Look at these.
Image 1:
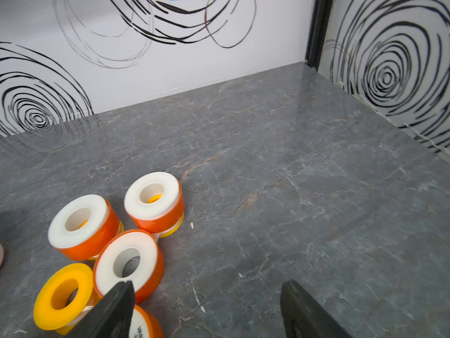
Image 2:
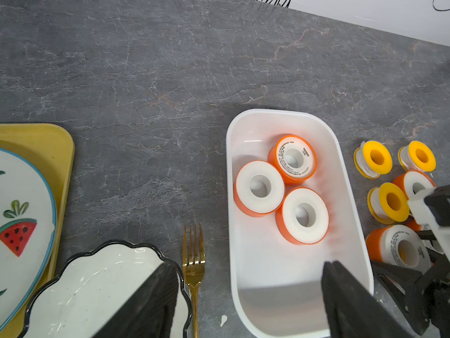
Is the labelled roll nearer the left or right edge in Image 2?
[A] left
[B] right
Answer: B
